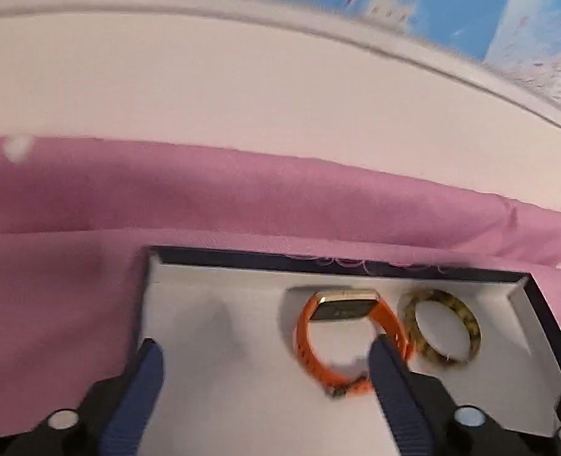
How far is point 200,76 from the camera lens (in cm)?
23.1

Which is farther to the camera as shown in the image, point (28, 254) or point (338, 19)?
point (338, 19)

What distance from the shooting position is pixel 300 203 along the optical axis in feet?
0.921

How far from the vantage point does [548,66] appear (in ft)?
0.801

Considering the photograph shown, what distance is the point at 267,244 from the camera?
0.231 m

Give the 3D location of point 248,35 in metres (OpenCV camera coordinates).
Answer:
(-0.019, -0.122, 0.217)

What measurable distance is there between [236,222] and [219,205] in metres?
0.018

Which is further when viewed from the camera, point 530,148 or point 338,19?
point 530,148

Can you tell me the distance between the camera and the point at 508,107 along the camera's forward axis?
273 mm

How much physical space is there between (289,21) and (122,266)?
0.182 meters

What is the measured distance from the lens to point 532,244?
355 millimetres

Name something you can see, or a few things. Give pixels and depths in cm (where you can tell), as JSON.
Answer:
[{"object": "mottled yellow-brown bangle", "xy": [444, 332]}, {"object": "orange-strapped watch", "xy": [345, 342], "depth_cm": 21.7}]

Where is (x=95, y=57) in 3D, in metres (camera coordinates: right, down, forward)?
(-0.118, -0.112, 0.207)

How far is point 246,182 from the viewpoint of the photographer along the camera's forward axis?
0.266 metres

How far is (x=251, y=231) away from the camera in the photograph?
28.4cm

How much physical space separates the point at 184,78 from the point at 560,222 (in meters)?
0.424

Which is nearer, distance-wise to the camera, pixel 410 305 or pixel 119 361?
pixel 119 361

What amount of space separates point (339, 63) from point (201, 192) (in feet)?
0.427
